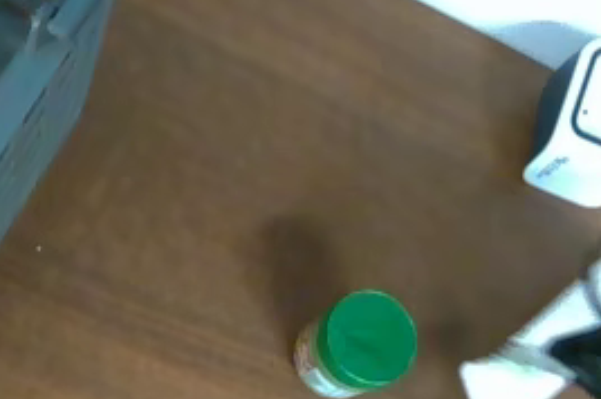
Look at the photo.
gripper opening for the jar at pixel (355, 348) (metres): 0.063
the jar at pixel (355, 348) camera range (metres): 0.499
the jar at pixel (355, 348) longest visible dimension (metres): 0.091
